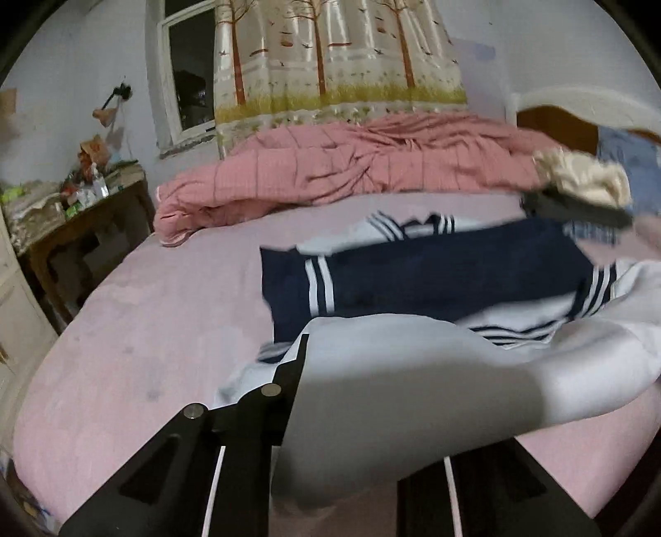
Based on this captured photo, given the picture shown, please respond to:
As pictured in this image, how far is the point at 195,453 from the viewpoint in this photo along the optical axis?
4.8 cm

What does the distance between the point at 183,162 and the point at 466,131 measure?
55.62 inches

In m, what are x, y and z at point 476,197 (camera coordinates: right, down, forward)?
(0.421, -0.224, 0.614)

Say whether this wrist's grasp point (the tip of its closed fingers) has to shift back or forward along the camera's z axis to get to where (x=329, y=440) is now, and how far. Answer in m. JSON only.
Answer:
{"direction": "back", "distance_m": 0.069}

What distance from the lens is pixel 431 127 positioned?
2.595ft

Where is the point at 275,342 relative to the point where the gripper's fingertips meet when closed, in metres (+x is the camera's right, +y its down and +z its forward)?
(-0.059, 0.038, 0.137)

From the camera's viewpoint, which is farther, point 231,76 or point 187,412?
point 231,76

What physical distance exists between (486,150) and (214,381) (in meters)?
0.903

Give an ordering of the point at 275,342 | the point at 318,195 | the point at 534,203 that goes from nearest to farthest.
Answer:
the point at 275,342, the point at 534,203, the point at 318,195

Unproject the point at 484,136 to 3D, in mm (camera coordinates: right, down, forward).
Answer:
(596, -532, 734)

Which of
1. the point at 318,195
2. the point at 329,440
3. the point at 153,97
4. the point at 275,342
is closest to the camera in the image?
the point at 329,440

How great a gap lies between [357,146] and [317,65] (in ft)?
2.267

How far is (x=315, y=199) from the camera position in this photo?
0.689 meters

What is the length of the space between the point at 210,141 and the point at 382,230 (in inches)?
47.98

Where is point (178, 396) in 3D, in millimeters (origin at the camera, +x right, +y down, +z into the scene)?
(-162, 129, 215)

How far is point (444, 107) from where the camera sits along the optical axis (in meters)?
1.025

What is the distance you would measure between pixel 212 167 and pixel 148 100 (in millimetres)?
1084

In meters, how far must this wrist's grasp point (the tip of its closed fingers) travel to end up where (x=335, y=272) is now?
0.207

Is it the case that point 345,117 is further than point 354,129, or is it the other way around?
point 345,117

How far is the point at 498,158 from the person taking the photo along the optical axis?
638 mm

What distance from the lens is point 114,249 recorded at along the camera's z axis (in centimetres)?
109.3

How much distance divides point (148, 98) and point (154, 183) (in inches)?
22.01

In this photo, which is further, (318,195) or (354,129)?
(354,129)

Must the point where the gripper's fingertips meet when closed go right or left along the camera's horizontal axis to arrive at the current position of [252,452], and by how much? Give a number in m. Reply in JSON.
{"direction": "left", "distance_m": 0.019}

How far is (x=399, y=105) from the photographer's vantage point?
3.446 ft

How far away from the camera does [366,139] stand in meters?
0.818

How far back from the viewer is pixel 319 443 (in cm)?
6.1
